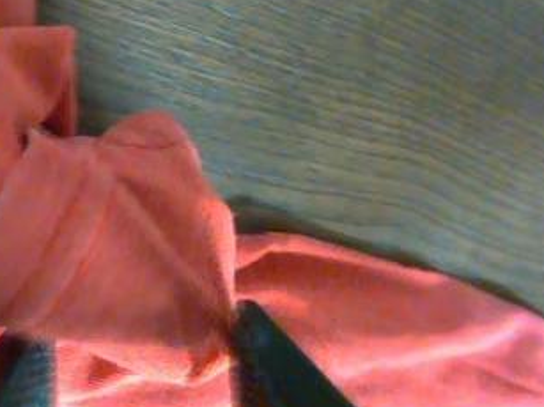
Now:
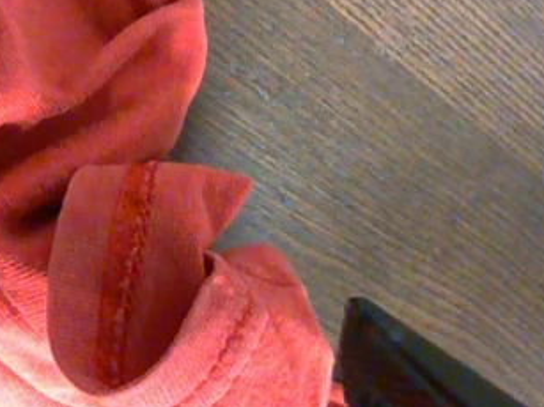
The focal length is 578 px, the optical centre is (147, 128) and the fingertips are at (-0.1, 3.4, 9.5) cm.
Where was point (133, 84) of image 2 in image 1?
out of view
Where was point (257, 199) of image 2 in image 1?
[150, 65]
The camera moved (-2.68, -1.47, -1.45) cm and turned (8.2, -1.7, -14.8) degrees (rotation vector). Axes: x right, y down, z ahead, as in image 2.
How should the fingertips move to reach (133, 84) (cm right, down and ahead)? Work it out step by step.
Same point in image 1: out of view, so can't triangulate
Estimated depth ≈ 12.2 cm
Right of the camera = (x − centre x) × depth / focal length = (133 − 147) × 12.2 / 578 = -0.3 cm
Down from the camera = (y − centre y) × depth / focal length = (84 − 128) × 12.2 / 578 = -0.9 cm
Offset = (right, down, depth) − fingertips = (-0.3, -0.9, 12.2) − (-0.1, 3.4, 9.5) = (-0.2, -4.3, 2.7) cm
Is that point where the fingertips would close? no
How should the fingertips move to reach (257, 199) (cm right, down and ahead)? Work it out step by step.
Same point in image 1: (150, 65)
Lens distortion: small
With the camera's turn undone = (150, 65) rotated by (-8.2, 1.7, 14.8) degrees = (172, 152)
Parallax in x = 172 − 257 = -85 px
Pixels from centre = 172 − 147 = 25 px
Depth = (focal length × move right − pixels from centre × move ahead) / parallax = (578 × (-2.68) − 25 × (-1.45)) / (-85) = (-1549.04 − (-36.25)) / (-85) = -1512.79 / (-85) = 17.8 cm
Right of the camera = (x − centre x) × depth / focal length = (257 − 147) × 17.8 / 578 = 3.4 cm
Down from the camera = (y − centre y) × depth / focal length = (199 − 128) × 17.8 / 578 = 2.2 cm
Offset = (right, down, depth) − fingertips = (3.4, 2.2, 17.8) − (-0.1, 3.4, 9.5) = (3.5, -1.2, 8.3) cm
Is that point where the fingertips would close? no
